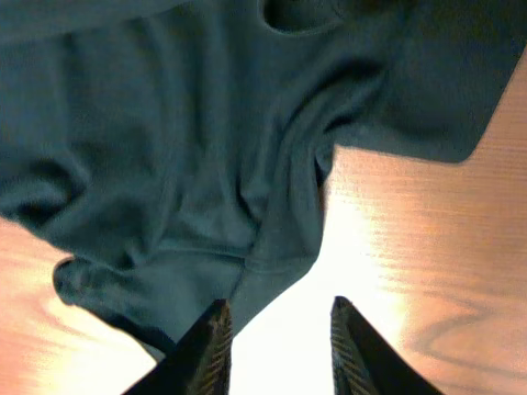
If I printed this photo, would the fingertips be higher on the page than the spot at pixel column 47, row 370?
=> Yes.
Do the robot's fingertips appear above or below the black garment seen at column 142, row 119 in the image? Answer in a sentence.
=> The robot's fingertips appear below the black garment seen at column 142, row 119 in the image.
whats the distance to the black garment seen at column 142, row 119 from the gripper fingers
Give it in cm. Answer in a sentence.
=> Right now, the black garment seen at column 142, row 119 is 20.1 centimetres from the gripper tips.
